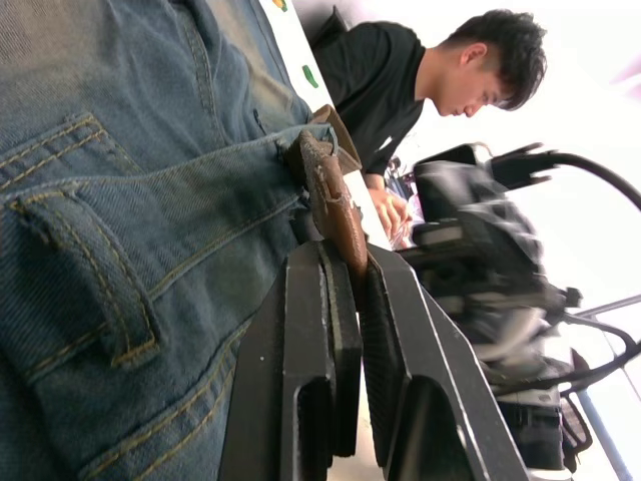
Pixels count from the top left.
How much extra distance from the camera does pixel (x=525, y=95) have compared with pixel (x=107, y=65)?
About 76.5 cm
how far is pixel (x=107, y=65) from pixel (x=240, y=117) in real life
About 12.6 cm
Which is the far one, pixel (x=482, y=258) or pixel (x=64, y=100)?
Pixel (x=482, y=258)
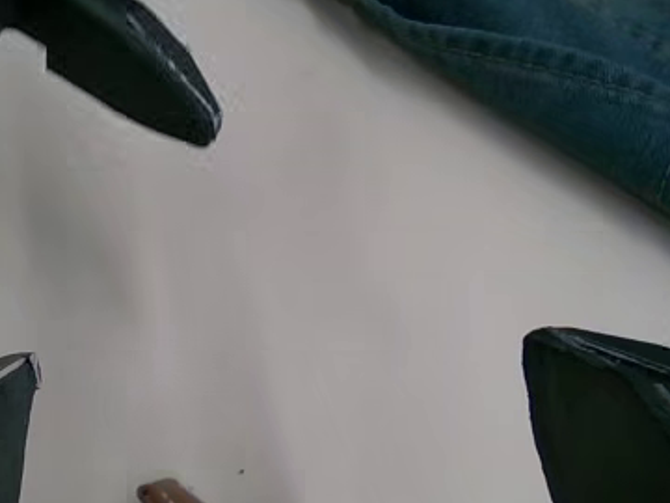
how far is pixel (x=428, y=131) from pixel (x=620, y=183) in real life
About 7.0 cm
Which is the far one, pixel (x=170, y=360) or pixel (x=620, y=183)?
Pixel (x=620, y=183)
